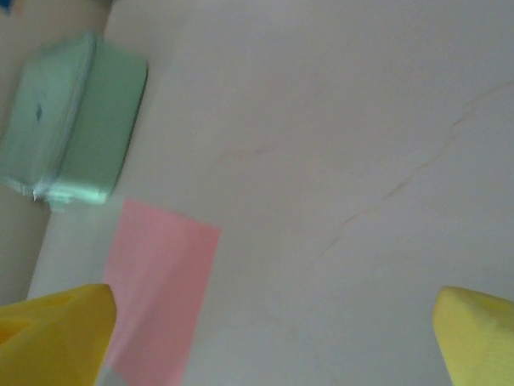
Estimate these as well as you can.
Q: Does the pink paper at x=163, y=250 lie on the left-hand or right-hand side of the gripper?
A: left
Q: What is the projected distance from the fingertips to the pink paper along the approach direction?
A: roughly 0.234 m
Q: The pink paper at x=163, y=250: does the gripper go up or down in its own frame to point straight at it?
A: down
